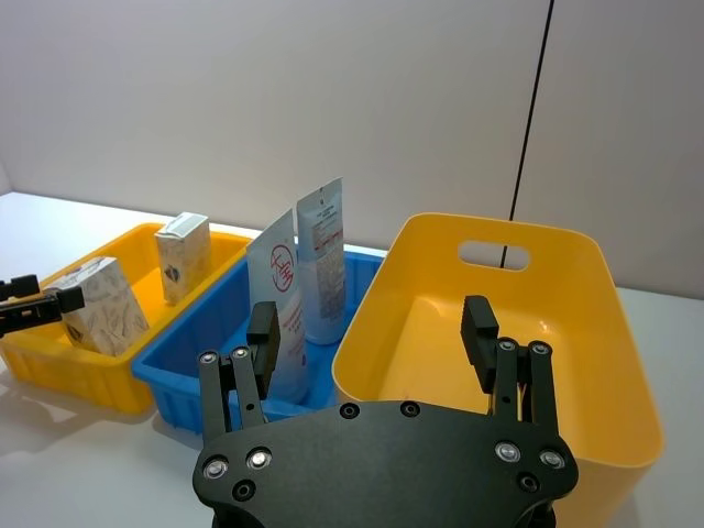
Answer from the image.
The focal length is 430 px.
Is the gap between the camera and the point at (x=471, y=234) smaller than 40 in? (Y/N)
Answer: Y.
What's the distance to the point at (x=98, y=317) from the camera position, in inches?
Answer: 15.6
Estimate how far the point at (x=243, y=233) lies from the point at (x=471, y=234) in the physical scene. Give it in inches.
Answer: 15.6
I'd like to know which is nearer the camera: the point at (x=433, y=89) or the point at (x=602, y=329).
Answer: point at (x=602, y=329)
